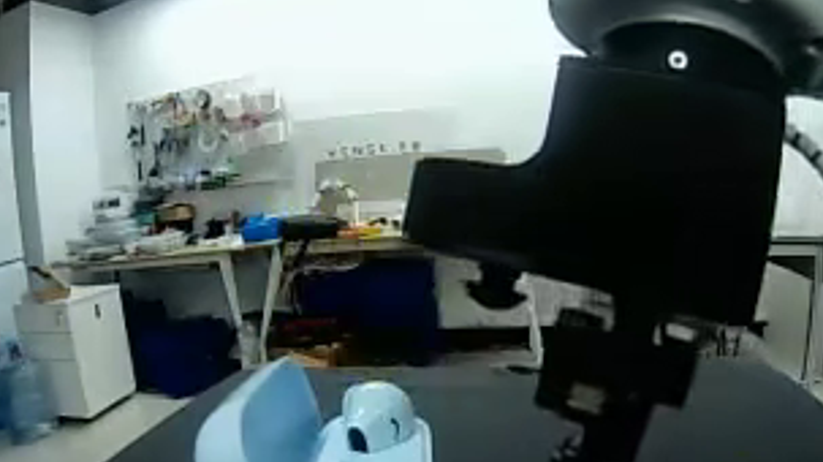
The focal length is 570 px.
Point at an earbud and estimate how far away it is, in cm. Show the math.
Position in the image: (376, 406)
Opposite edges: (343, 417), (414, 417)
Size in the image = 414 - 343 = 71 px
True size ~ 1.5 cm
Depth = focal length * true size / size in the image = 570 * 1.5 / 71 = 12.0 cm
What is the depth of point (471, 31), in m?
2.82
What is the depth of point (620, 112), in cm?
13.1
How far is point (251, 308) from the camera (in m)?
3.17
